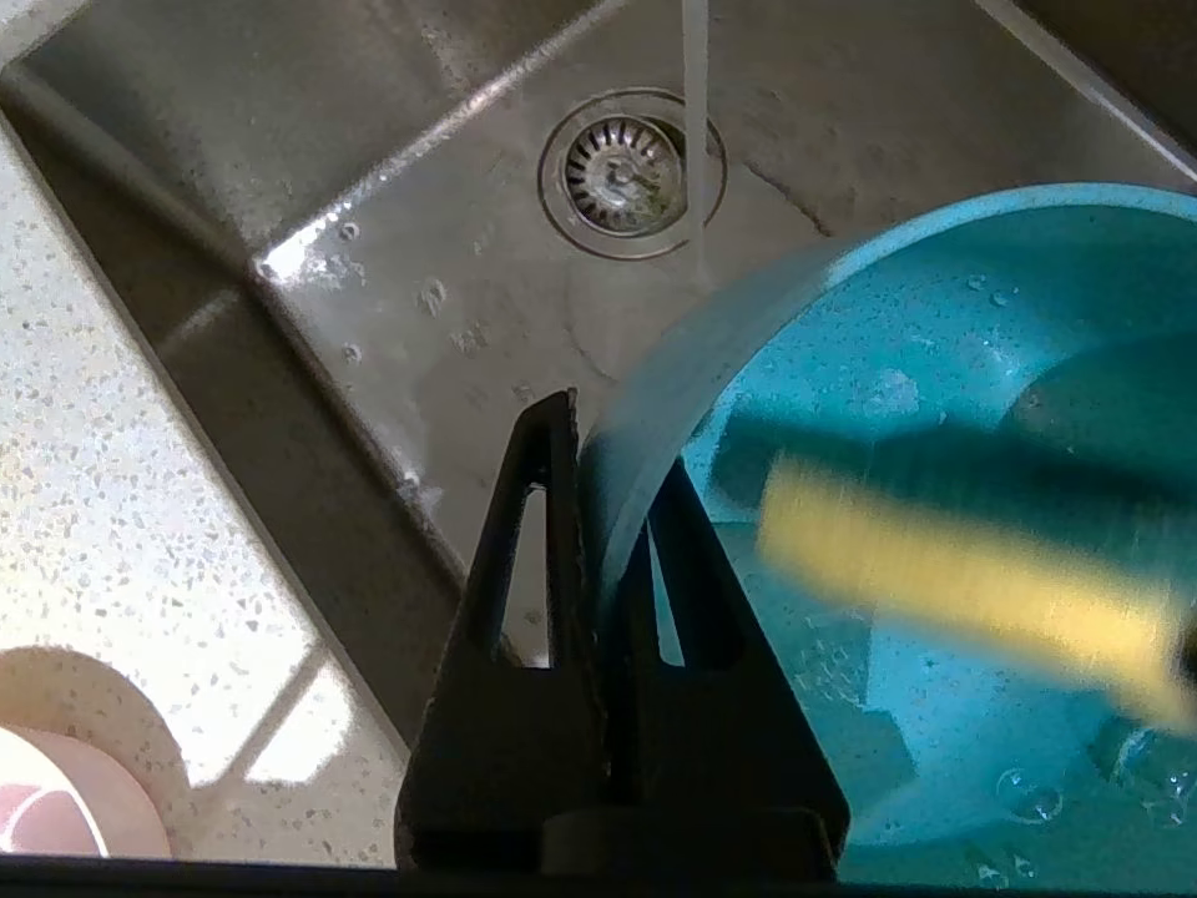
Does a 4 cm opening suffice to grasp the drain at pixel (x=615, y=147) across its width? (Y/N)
N.
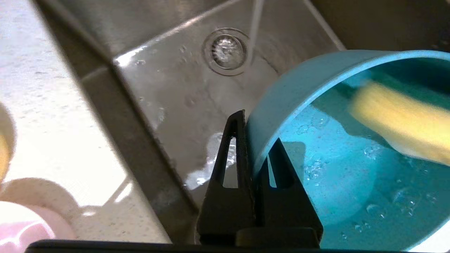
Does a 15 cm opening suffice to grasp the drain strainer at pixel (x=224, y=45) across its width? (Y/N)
Y.
